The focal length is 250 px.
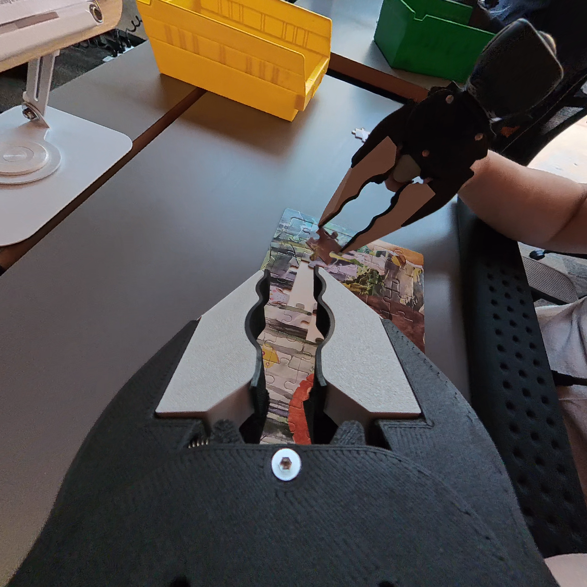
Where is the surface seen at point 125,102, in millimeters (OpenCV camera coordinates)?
(-273, -310, 400)

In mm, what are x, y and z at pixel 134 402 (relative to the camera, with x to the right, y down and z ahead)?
(-43, 29, 67)

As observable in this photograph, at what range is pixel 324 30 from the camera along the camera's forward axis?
490mm

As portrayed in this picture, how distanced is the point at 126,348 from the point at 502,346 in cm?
40.8

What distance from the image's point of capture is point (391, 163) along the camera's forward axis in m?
0.23

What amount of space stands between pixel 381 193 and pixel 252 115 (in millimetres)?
278

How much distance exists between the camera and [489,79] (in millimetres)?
145

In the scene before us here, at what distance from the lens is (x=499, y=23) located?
2.063 ft

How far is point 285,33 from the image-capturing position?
50.5 cm

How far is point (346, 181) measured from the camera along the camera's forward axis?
24.3cm

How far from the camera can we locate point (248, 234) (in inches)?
12.67

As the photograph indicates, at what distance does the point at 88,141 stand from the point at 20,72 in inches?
78.96

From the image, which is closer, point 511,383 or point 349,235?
point 511,383

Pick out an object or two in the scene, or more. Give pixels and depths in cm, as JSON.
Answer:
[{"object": "yellow bin", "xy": [234, 53], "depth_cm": 39.8}, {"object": "green bin", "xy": [428, 38], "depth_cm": 59.5}, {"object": "black perforated chair", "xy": [514, 365], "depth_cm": 28.1}, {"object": "dark grey table", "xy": [159, 223], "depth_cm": 30.3}, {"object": "white stand", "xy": [38, 152], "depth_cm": 30.3}]

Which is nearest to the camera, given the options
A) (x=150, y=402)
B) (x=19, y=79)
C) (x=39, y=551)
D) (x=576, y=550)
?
(x=39, y=551)

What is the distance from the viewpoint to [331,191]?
1.299ft

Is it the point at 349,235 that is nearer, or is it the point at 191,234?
the point at 191,234

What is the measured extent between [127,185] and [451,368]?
463 millimetres
